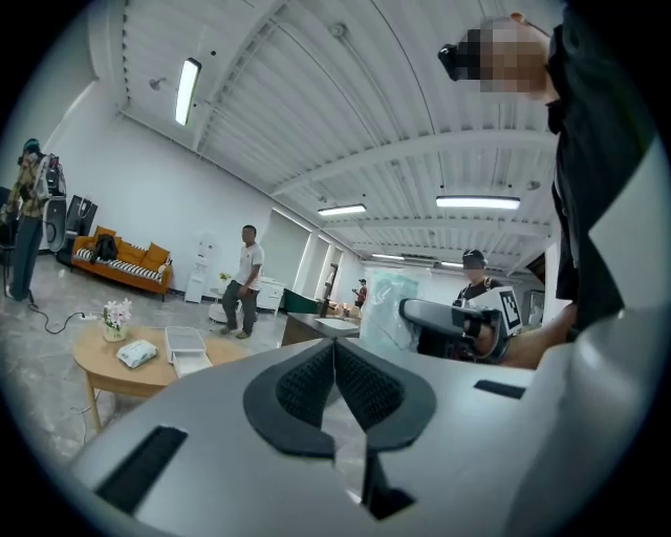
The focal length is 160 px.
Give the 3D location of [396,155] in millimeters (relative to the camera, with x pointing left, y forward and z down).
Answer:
(-770, 1646, -1332)

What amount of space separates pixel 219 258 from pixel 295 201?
7.779ft

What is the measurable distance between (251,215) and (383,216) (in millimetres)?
3160

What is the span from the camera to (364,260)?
6.130 m

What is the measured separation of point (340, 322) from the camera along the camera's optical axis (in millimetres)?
1443

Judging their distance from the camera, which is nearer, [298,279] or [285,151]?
[285,151]

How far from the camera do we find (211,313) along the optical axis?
203.4 centimetres

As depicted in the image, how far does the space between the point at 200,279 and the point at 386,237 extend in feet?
16.034

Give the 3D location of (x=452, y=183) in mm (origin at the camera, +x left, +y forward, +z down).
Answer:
(-1791, 1911, -1228)

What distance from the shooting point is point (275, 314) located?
365.0cm

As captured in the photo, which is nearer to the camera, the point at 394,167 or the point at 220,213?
the point at 394,167

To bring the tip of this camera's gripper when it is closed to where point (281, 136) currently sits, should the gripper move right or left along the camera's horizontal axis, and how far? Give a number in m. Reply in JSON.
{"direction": "left", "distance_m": 0.801}

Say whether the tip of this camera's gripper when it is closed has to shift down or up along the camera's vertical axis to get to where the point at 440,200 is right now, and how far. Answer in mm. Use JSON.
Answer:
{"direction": "up", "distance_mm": 973}

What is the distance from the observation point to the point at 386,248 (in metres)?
5.344

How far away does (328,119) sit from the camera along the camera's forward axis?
1530 millimetres

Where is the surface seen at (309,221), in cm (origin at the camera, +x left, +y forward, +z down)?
(77.1, 486.8, -133.3)

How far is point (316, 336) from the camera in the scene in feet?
3.343

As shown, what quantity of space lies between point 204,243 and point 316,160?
256.3 cm

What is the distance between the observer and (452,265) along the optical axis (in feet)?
15.261

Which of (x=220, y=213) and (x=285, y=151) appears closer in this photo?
(x=285, y=151)

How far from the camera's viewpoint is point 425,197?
8.119ft

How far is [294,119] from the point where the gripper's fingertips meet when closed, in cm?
250.2

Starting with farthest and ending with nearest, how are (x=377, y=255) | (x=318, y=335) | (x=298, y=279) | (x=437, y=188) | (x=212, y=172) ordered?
(x=377, y=255)
(x=298, y=279)
(x=212, y=172)
(x=437, y=188)
(x=318, y=335)

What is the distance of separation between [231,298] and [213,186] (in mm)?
2525

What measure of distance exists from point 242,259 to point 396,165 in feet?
8.301

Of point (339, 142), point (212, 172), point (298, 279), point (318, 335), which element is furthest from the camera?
point (298, 279)

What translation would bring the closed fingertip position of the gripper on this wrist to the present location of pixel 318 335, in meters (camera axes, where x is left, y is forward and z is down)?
(0.116, 0.901, 0.430)
